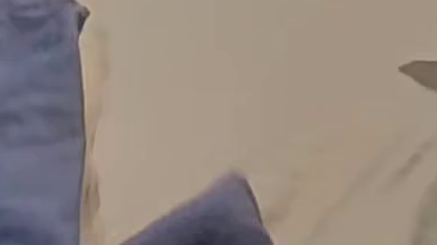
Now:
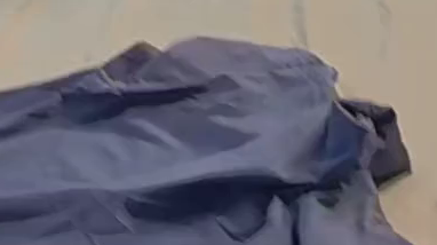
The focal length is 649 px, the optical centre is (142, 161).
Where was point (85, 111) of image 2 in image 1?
out of view
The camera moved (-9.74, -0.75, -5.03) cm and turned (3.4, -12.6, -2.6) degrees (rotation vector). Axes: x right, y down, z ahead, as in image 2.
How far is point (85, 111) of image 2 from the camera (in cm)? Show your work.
Same point in image 1: out of view, so can't triangulate
Depth by eye ≈ 56.2 cm
